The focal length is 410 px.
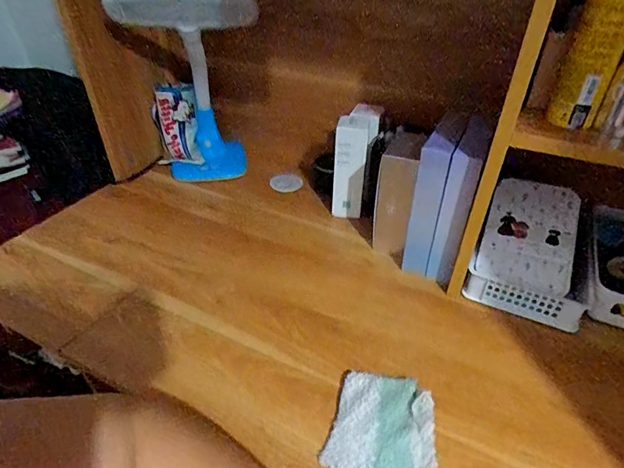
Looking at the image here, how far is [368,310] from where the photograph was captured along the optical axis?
1.858 ft

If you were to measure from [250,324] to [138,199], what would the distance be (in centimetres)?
38.1

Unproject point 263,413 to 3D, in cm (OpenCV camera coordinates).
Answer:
(-5.2, 19.3, 44.4)

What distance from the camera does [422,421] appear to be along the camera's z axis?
0.42 meters

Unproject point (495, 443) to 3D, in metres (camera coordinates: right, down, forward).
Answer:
(0.185, 0.212, 0.418)

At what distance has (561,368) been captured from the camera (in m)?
0.51

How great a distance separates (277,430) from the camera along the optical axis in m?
0.43

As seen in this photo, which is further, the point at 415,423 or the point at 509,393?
the point at 509,393

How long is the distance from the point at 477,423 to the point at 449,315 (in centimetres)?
14.9

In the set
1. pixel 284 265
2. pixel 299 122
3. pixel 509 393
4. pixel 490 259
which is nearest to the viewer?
pixel 509 393

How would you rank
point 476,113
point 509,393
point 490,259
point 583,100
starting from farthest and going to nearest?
point 476,113 > point 490,259 > point 509,393 > point 583,100

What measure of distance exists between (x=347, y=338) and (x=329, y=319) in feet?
0.12

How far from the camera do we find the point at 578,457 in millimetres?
404

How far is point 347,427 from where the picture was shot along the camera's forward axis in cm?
41.8

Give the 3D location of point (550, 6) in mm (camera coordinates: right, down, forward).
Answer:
(204, -195, 353)

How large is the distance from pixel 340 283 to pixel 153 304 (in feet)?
0.85

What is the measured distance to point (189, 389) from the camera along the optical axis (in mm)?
470

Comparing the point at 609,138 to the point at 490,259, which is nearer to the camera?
the point at 609,138

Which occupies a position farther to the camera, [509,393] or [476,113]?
[476,113]

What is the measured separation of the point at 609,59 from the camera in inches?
15.02

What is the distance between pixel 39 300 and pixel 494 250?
637mm

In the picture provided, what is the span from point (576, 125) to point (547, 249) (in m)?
0.18

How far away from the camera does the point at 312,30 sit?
65.8cm
